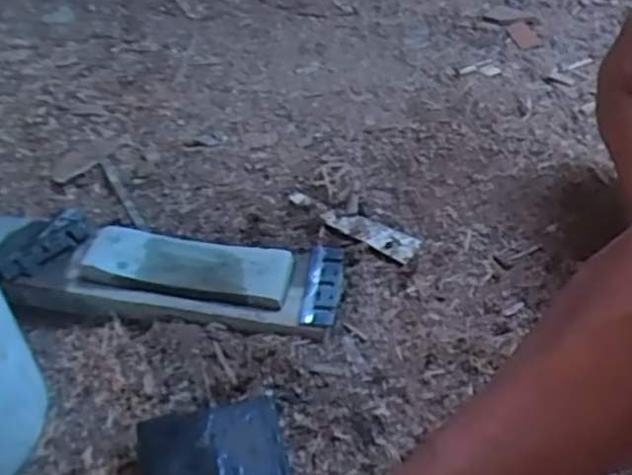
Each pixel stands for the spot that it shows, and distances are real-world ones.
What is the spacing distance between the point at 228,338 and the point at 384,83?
0.405 meters

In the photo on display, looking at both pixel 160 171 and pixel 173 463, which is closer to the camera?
pixel 173 463

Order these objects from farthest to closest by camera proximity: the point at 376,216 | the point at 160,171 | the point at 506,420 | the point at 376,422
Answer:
the point at 160,171 → the point at 376,216 → the point at 376,422 → the point at 506,420

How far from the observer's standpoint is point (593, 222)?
66.4 centimetres

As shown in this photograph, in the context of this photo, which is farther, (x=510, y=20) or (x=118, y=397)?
(x=510, y=20)

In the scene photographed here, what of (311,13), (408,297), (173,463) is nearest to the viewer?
(173,463)

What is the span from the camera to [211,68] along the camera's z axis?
0.926 m

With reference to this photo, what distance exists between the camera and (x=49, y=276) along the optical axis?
2.082 feet

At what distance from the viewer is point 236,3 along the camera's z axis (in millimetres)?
1058

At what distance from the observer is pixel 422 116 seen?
79.9 centimetres

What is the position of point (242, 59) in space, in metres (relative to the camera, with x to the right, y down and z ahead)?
(-0.095, -0.229, 0.930)

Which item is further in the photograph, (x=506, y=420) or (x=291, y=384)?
(x=291, y=384)

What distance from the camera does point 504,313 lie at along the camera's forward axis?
605mm

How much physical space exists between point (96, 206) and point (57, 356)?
192 mm

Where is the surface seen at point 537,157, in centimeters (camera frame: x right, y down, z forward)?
(22.5, -8.1, 73.4)

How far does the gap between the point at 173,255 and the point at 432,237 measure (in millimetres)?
235

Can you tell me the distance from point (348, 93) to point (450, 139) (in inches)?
5.95

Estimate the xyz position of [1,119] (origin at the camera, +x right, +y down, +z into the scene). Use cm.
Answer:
(-38.6, -14.4, 88.4)

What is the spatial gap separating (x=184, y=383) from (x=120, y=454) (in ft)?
0.229

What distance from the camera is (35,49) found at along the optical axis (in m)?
1.031

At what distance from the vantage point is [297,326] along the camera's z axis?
1.907ft

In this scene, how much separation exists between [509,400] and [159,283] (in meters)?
0.358

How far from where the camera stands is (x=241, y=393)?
1.849 feet
